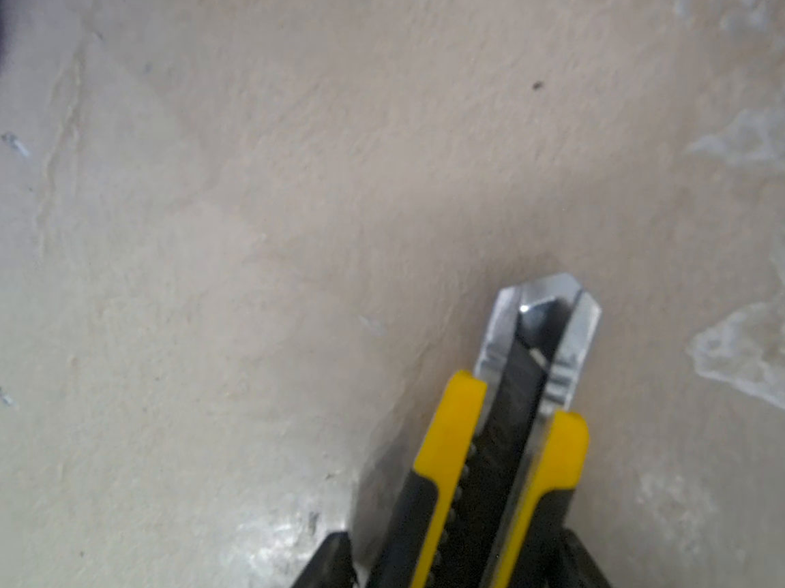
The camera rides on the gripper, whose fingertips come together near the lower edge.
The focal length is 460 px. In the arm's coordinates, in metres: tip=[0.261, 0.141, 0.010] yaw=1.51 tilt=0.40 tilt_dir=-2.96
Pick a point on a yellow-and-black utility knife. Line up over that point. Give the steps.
Yellow-and-black utility knife: at (484, 501)
Where the gripper would land: (445, 566)
Gap right in the image ≈ 0.008 m
Gap up in the image ≈ 0.016 m
Image right, in the arm's axes = (cos(yaw), sin(yaw)) = (cos(1.51), sin(1.51)) = (0.061, 0.998)
Image up, in the arm's axes = (-sin(yaw), cos(yaw)) = (-0.998, 0.061)
Move = gap right * image right + gap up * image up = 0.008 * (0.061, 0.998) + 0.016 * (-0.998, 0.061) = (-0.015, 0.009) m
Target = tip + move = (0.261, 0.141) + (-0.015, 0.009) = (0.246, 0.150) m
Distance to move = sqrt((-0.015)^2 + 0.009^2) = 0.017 m
Already lined up (within 0.02 m)? 0.017 < 0.02, so yes
